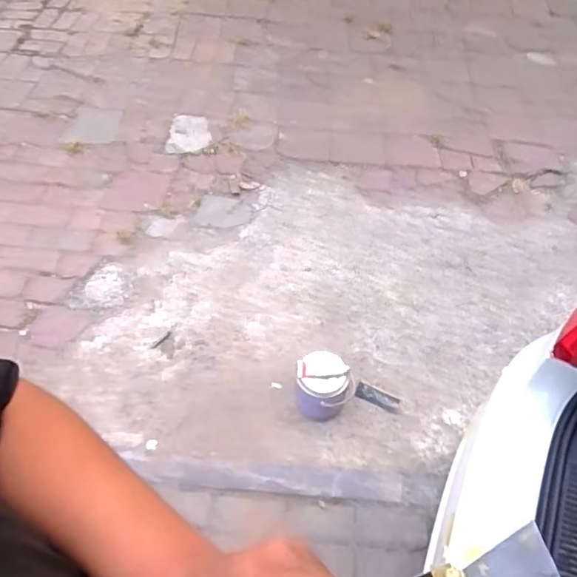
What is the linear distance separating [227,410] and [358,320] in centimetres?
56.1

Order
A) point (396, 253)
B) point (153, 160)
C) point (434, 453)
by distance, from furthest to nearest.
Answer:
point (153, 160), point (396, 253), point (434, 453)

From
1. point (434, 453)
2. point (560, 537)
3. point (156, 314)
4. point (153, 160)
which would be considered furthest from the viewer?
point (153, 160)

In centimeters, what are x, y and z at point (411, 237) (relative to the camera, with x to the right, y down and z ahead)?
(48.9, -20.4, 209.6)

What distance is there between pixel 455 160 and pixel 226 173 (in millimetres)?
1037

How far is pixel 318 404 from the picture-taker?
1536mm

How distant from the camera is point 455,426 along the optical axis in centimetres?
160.1

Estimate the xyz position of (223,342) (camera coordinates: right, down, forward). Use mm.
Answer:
(-220, 182, 1795)

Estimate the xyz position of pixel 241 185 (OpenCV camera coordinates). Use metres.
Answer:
(-0.203, -0.445, 2.277)

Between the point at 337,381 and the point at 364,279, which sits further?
the point at 364,279

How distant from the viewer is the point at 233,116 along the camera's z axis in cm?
261.0

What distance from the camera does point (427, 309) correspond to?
1867mm

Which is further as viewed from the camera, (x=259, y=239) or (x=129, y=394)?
(x=259, y=239)

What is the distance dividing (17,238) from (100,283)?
0.426m

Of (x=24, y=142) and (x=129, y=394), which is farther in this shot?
(x=24, y=142)

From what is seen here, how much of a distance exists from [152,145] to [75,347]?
1.133m

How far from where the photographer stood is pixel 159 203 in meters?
2.195

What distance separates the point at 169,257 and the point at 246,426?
0.766 m

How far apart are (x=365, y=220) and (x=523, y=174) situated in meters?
0.762

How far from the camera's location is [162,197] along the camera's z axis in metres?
2.216

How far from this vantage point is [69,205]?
214.4cm

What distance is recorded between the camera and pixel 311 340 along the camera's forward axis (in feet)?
5.937

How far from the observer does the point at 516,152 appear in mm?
2407
